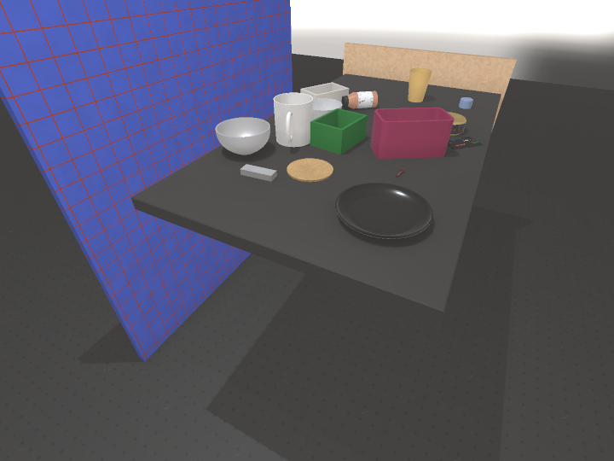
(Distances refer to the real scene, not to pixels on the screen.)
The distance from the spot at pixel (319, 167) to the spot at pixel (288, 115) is 0.137 m.
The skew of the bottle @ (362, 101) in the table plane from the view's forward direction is 78 deg.
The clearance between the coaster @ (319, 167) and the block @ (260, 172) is 0.024 m.
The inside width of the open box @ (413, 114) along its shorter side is 0.074 m.
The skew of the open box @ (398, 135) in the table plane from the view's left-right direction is 5 deg.
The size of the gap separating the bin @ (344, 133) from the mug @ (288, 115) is 0.007 m.
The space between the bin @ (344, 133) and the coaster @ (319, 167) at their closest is 0.054 m.
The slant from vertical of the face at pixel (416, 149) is 0 deg.
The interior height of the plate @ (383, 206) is 0.015 m.
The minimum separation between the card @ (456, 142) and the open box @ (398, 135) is 0.024 m.
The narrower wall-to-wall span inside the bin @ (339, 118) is 0.075 m.
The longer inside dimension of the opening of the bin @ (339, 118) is 0.104 m.
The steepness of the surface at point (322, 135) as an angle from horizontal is 90 deg.
